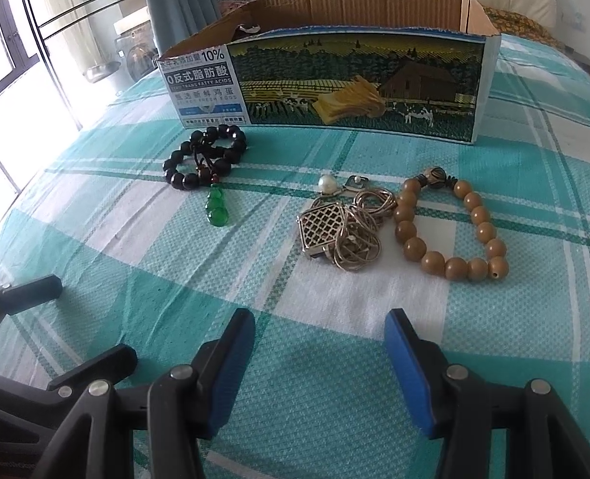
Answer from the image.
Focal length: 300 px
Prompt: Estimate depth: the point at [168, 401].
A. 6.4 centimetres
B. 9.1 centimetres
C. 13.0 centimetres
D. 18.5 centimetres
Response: A.

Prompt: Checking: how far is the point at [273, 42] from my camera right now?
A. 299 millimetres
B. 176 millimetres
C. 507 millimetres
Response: B.

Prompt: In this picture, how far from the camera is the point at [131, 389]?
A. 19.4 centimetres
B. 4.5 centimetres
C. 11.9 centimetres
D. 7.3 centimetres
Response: D.

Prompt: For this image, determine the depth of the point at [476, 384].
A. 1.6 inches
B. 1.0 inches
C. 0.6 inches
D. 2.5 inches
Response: D.

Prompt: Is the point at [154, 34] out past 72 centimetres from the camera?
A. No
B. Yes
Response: B.

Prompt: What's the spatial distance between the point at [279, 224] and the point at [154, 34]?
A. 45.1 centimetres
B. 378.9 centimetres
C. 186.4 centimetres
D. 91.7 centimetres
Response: C.

